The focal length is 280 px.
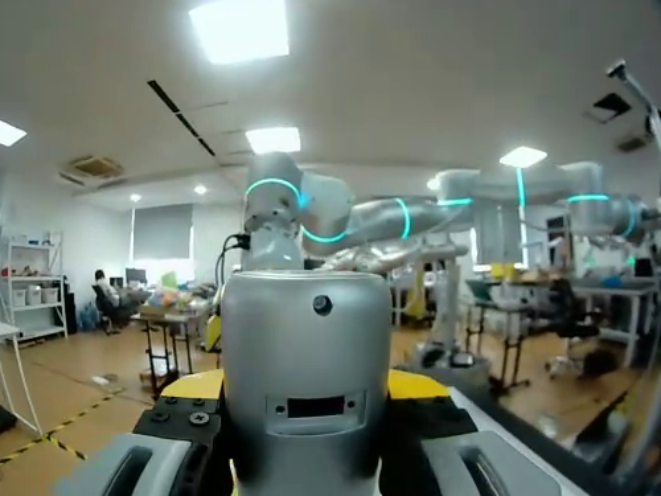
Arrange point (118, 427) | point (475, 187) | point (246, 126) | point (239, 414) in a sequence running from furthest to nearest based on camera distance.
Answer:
point (246, 126)
point (118, 427)
point (475, 187)
point (239, 414)

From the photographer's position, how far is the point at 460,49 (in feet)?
5.185

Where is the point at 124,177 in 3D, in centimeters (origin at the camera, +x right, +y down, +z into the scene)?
(-328.3, -115.6, 352.5)

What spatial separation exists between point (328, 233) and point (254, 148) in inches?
123.63

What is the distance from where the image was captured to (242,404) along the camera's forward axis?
2.67 inches

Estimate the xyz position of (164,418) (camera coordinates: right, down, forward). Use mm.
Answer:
(-47, 49, 59)

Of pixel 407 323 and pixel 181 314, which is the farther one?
pixel 407 323

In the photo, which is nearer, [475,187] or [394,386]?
[394,386]

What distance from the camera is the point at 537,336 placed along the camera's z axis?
303.7cm

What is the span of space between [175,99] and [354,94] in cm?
167.0

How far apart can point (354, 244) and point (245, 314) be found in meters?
0.559

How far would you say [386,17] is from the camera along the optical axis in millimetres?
1358

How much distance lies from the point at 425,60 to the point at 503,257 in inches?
150.63

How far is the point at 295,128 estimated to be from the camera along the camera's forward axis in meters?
2.922

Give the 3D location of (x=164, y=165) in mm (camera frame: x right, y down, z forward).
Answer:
(-2380, -1207, 3424)

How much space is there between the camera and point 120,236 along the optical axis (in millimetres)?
4550

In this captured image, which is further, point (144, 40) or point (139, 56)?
point (139, 56)

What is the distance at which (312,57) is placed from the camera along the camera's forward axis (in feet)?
5.866

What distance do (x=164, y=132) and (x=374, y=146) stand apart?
261.1 cm

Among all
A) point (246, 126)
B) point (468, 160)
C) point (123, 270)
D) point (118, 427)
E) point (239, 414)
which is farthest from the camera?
point (123, 270)

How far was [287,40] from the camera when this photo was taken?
149.5 centimetres

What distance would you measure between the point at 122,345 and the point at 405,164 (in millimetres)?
5009

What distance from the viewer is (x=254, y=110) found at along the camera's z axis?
8.079 ft
